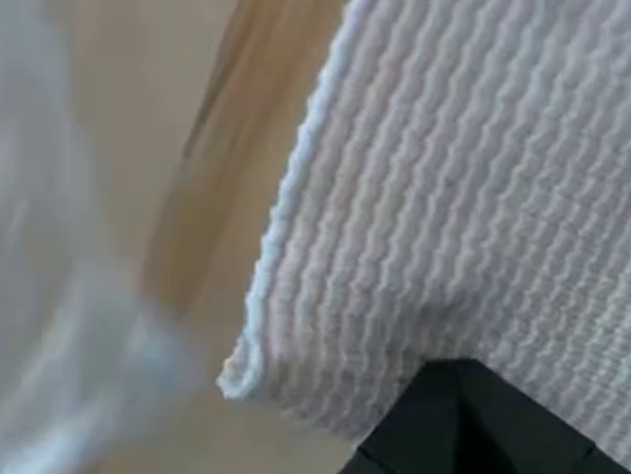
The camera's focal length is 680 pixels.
Looking through the camera, the spot at (332, 351) is about 9.8 centimeters away.
The estimated distance from the spot at (9, 120) to the spot at (357, 196) is 4.5 centimeters.
Along the camera's viewing axis, the spot at (357, 196) is 9.2 centimeters out.
From where the picture was taken, the spot at (437, 374) is about 9.6 centimeters away.
Along the camera's viewing axis, the spot at (30, 240) is 9.6 centimeters out.
Relative to the camera, the spot at (137, 116) sits at a depth of 9.1 centimeters.
In camera coordinates, the spot at (437, 128) has a depth of 8.9 centimeters.
